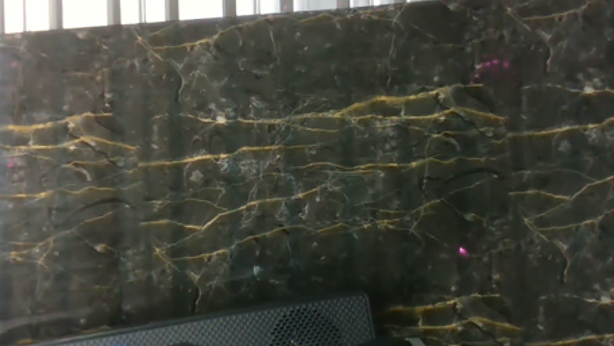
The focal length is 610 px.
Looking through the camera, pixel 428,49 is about 0.423 m away.
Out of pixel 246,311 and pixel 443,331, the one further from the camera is pixel 443,331.
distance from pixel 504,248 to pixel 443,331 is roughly 0.071 m
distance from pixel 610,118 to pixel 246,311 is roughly 0.282 m
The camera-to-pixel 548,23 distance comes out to 0.428 m.
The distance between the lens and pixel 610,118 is 0.429 m.
